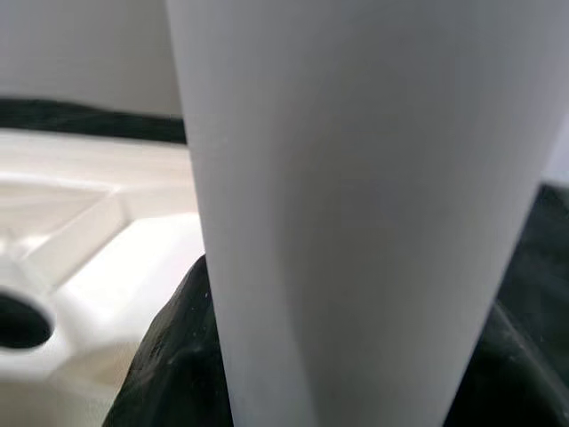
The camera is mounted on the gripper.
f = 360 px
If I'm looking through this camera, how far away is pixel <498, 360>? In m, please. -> 0.057 m
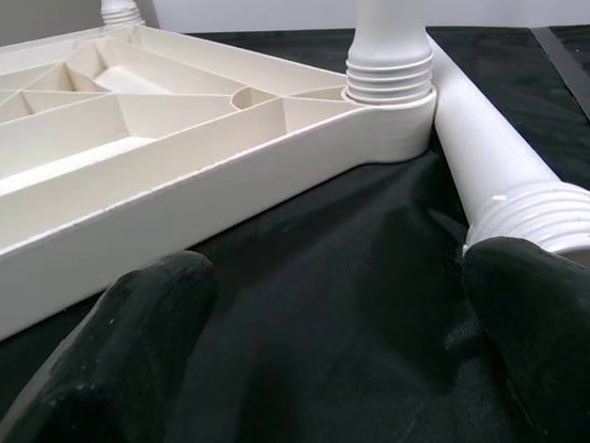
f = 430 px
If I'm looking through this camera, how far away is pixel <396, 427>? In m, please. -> 0.119 m
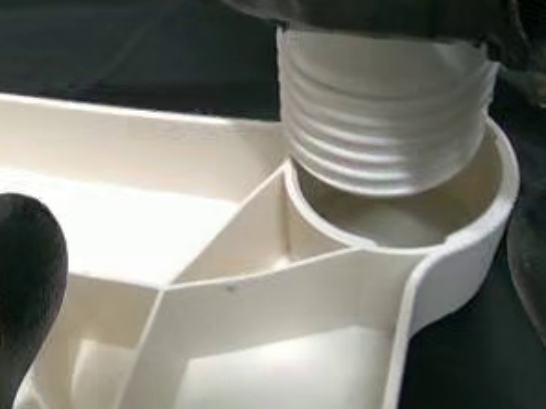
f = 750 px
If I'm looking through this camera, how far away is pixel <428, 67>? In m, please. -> 0.160 m
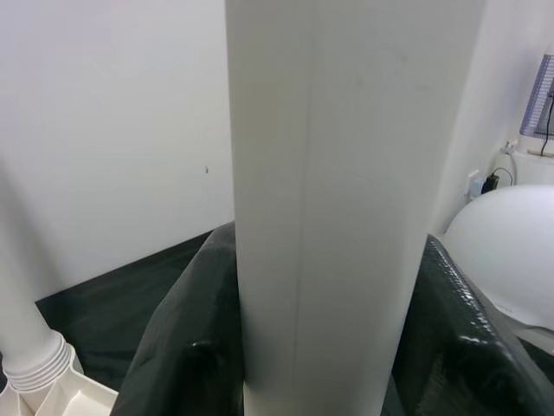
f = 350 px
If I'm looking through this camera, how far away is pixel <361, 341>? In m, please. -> 0.060 m
